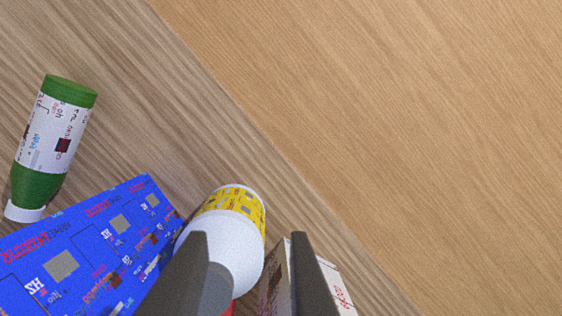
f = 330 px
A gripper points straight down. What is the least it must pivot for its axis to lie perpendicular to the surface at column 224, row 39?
about 0°
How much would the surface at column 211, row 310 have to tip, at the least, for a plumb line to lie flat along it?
about 90°
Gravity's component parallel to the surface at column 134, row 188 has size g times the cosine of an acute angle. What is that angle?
about 0°
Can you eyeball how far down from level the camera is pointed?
about 82°
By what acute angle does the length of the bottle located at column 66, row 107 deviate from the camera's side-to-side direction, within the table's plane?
about 65°
